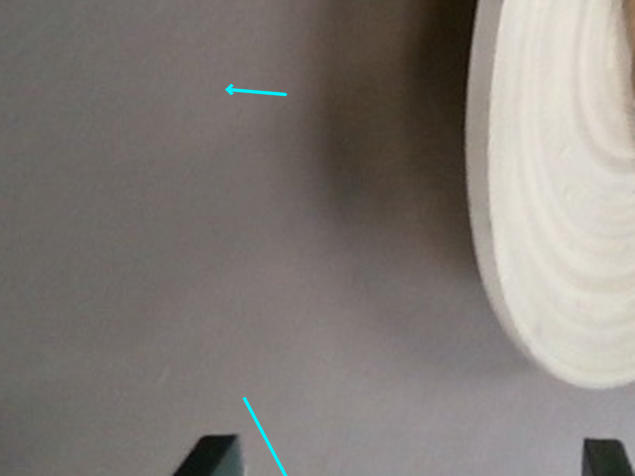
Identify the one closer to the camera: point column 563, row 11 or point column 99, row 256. point column 99, row 256
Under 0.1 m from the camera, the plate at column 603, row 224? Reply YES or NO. NO
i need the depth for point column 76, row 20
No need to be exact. approx. 0.19 m
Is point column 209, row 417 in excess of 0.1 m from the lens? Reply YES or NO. YES
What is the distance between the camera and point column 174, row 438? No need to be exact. approx. 0.25 m
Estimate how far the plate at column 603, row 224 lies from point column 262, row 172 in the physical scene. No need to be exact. approx. 0.16 m
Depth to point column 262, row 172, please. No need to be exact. approx. 0.24 m
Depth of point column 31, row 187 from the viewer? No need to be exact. approx. 0.20 m
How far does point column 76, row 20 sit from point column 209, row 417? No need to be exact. approx. 0.12 m
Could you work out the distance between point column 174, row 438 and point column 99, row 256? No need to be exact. approx. 0.06 m
